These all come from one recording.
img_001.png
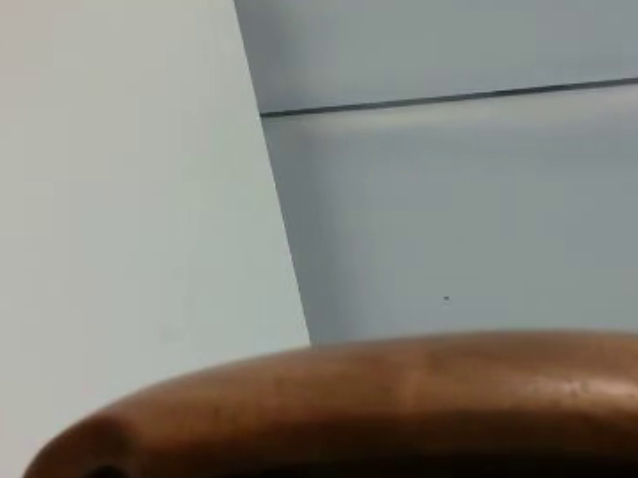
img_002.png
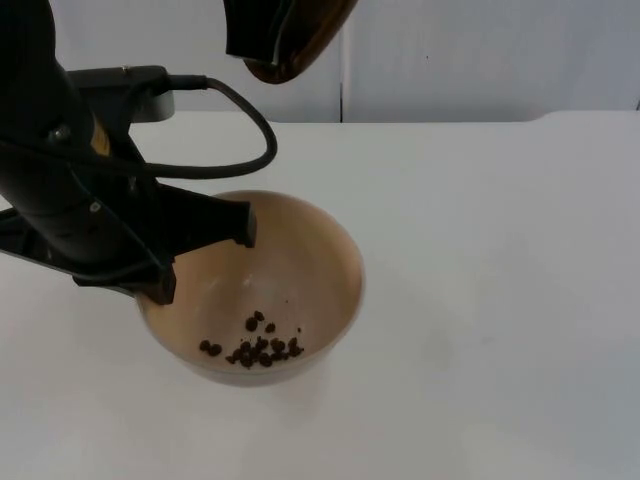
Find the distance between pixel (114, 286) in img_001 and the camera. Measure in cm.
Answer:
About 50.0 centimetres.
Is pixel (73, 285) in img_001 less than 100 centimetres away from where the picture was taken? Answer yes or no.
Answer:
Yes.
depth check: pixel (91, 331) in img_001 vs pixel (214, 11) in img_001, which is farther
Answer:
Pixel (214, 11) in img_001.
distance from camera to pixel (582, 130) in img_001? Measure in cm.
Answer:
About 51.9 centimetres.
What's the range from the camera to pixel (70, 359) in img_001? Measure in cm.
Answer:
About 47.6 centimetres.
